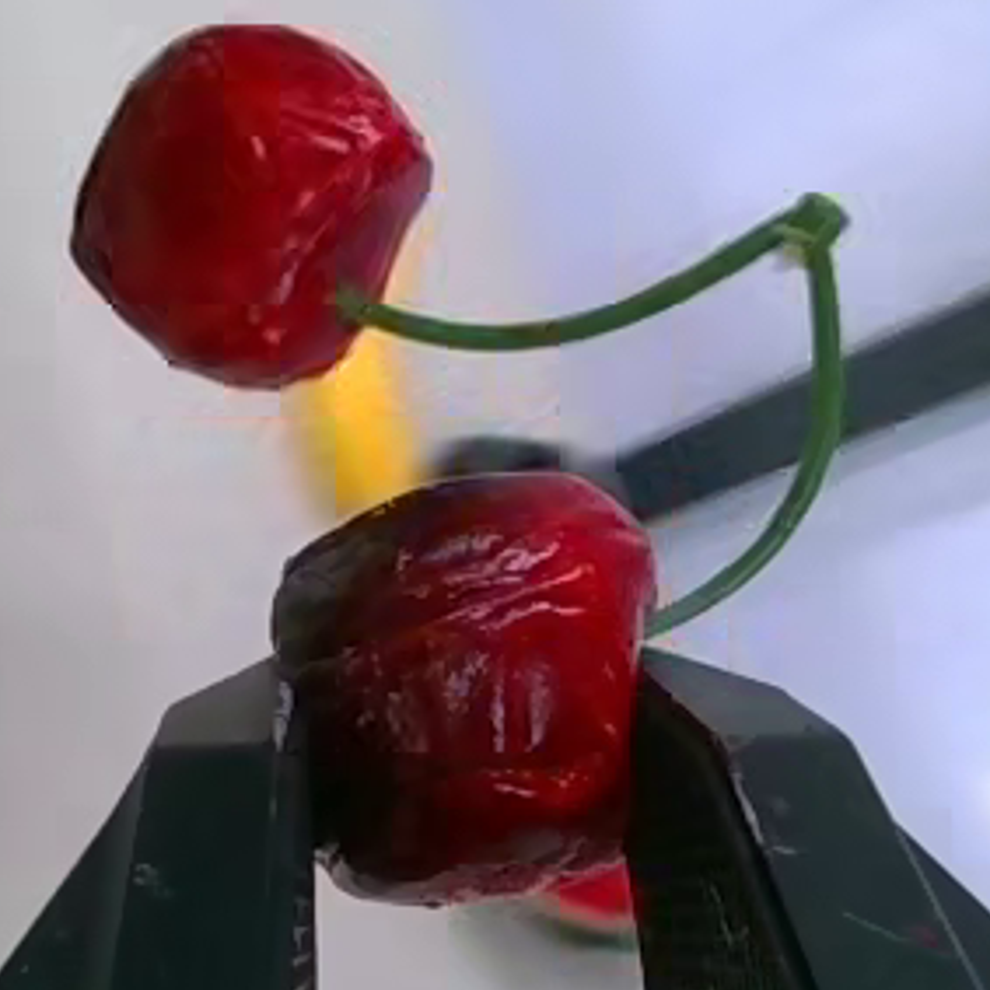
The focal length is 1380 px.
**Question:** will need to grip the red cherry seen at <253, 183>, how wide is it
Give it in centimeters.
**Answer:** 2.4 cm

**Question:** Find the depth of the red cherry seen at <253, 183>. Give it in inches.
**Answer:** 4.0 in

